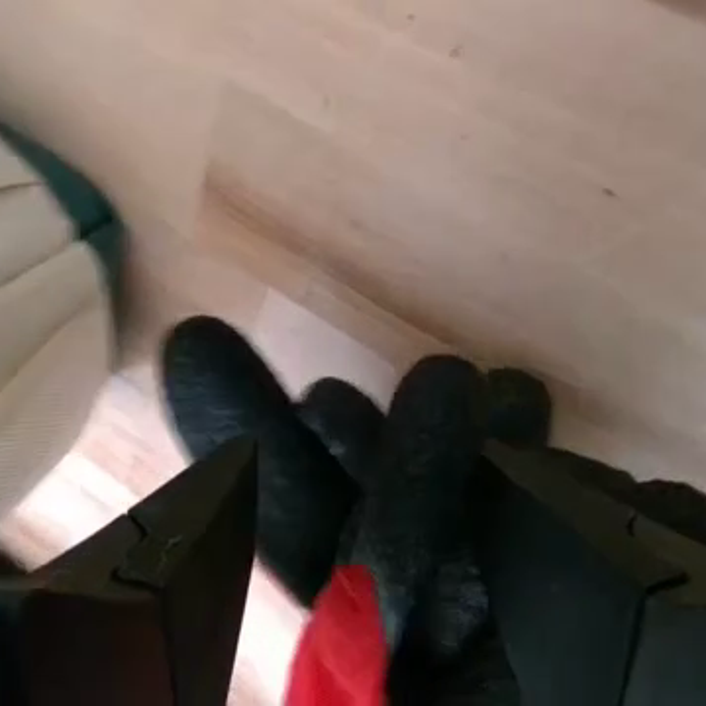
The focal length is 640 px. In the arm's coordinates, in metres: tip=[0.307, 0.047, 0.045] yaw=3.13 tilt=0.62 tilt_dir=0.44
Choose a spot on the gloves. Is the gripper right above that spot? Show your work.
Gloves: at (403, 514)
Where the gripper would land: (367, 465)
Offset right in the picture ~ 0.010 m
Offset up in the picture ~ 0.000 m
Picture right, in the arm's axes = (cos(yaw), sin(yaw)) = (cos(3.13), sin(3.13)) = (-1.000, 0.012)
Picture up, in the arm's axes = (-sin(yaw), cos(yaw)) = (-0.012, -1.000)
Move = offset right * picture right + offset up * picture up = 0.010 * (-1.000, 0.012) + 0.000 * (-0.012, -1.000) = (-0.010, 0.000) m
Target = tip + move = (0.307, 0.047) + (-0.010, 0.000) = (0.297, 0.047) m
Length of the move = sqrt((-0.010)**2 + 0.000**2) = 0.010 m
Lined up (within 0.02 m)? 0.010 < 0.02, so yes
